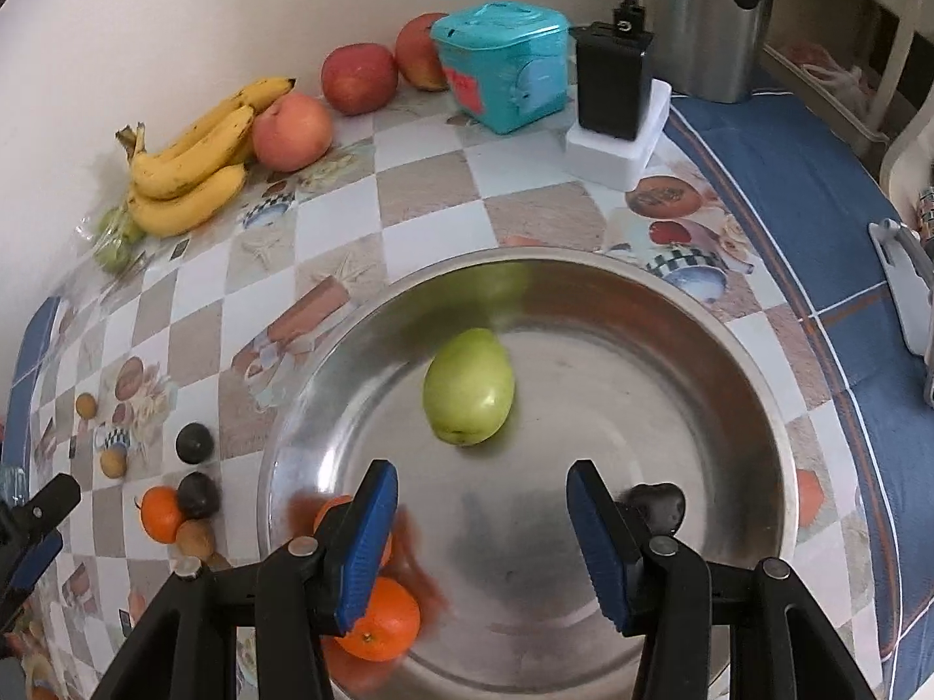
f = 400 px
Question: If the green fruit at (467, 385) and the black adapter were packed in a box in reverse order from how the photo shows them, which side would the black adapter be on, left or right?
Answer: Left

Question: If you listed the objects in the order a Hebrew reader scans a line, which comes first, the black adapter or the dark fruit at (195, 444)?
Answer: The black adapter

Question: If the photo is revealed on screen with an upward wipe, which of the green fruit at (467, 385) or the black adapter shows up first?
Answer: The green fruit

